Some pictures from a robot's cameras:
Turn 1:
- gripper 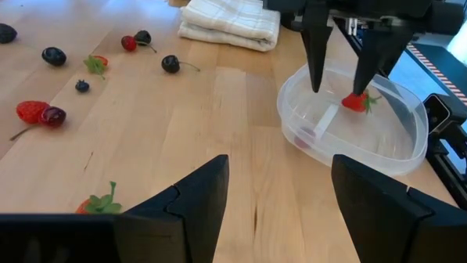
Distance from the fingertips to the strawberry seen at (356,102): 0.292m.
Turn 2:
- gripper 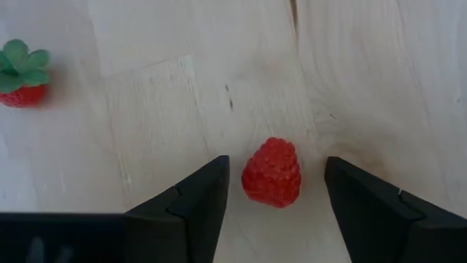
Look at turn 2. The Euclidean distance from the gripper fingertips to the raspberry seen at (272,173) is 0.016m.
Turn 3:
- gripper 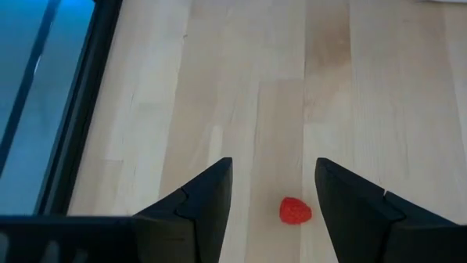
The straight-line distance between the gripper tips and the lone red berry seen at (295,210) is 0.119m.
